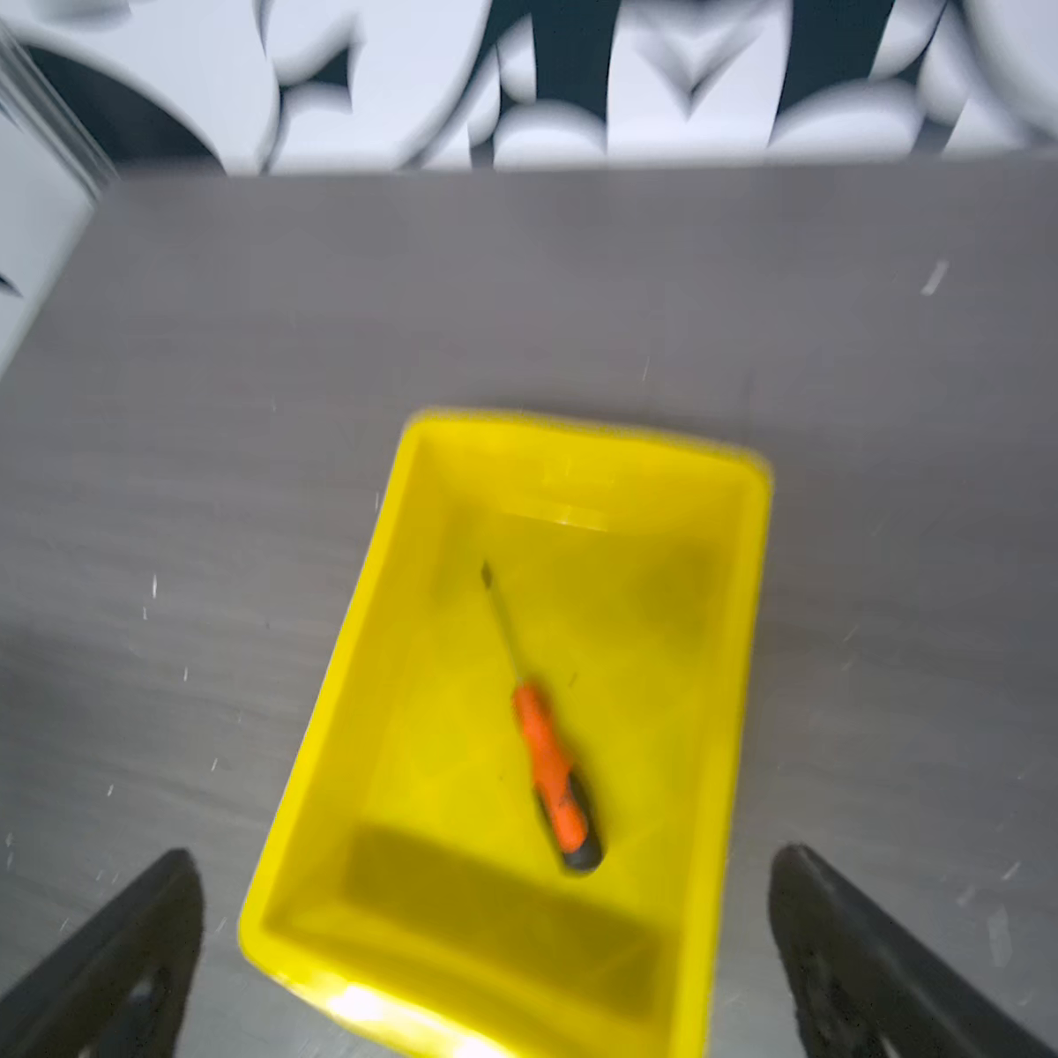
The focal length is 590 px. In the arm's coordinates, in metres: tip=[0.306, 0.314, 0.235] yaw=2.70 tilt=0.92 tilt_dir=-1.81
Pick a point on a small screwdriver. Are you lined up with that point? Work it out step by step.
Small screwdriver: at (562, 795)
Where the gripper would land if lowered straight down: (609, 832)
Error right in the picture: about -0.018 m
Error up in the picture: about 0.015 m
Picture right, in the arm's axes = (cos(yaw), sin(yaw)) = (cos(2.70), sin(2.70)) = (-0.904, 0.427)
Picture up, in the arm's axes = (-sin(yaw), cos(yaw)) = (-0.427, -0.904)
Move = error right * picture right + error up * picture up = -0.018 * (-0.904, 0.427) + 0.015 * (-0.427, -0.904) = (0.010, -0.021) m
New position = tip + move = (0.306, 0.314) + (0.010, -0.021) = (0.316, 0.293) m
Length of the move = sqrt(0.010^2 + (-0.021)^2) = 0.023 m
Lined up (within 0.02 m)? 0.023 >= 0.02, so no
